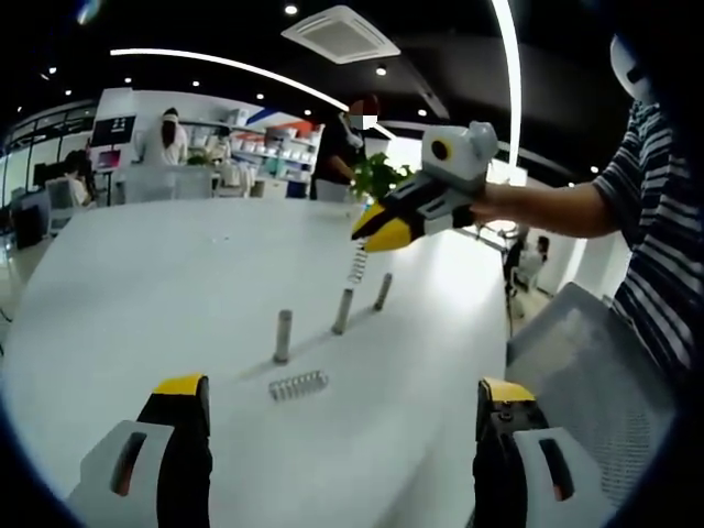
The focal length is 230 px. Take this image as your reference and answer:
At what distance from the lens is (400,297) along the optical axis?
41.5 cm

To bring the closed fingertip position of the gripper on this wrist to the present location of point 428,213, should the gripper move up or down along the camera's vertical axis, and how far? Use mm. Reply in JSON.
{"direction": "up", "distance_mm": 118}

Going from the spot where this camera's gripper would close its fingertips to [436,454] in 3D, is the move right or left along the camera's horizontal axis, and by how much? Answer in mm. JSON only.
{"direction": "right", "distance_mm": 71}

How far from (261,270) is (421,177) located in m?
0.30

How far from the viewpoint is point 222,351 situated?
0.20 meters

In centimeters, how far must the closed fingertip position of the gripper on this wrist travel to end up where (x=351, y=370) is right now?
11.8

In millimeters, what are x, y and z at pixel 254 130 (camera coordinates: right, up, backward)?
(-1897, 2887, -3801)

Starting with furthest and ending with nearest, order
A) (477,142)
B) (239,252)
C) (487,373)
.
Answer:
(239,252) > (487,373) > (477,142)

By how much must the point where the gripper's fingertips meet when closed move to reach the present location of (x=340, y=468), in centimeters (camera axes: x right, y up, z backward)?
(-0.9, -8.2, -0.9)

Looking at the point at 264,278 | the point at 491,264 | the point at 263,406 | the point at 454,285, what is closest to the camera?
the point at 263,406

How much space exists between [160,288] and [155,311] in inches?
2.24

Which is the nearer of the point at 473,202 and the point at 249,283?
the point at 473,202

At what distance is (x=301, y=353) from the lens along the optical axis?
0.759ft

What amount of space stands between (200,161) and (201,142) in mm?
1588

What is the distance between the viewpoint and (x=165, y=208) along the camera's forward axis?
2.086 feet

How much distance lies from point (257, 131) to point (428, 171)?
493.2 cm

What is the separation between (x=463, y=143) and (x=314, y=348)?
0.877 feet

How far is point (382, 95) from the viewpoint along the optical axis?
139.01 inches

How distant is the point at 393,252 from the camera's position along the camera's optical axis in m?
0.69

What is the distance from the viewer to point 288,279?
37.7 centimetres

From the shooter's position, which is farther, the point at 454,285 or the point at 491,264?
the point at 491,264

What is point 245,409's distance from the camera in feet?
0.49

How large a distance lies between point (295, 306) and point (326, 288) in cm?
7.9

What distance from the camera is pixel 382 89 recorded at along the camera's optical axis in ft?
10.90

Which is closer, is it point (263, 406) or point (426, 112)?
point (263, 406)

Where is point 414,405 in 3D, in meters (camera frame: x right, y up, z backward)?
(0.064, -0.129, -0.195)

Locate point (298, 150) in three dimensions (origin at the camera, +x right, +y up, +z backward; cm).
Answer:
(-107.8, 266.1, -447.5)
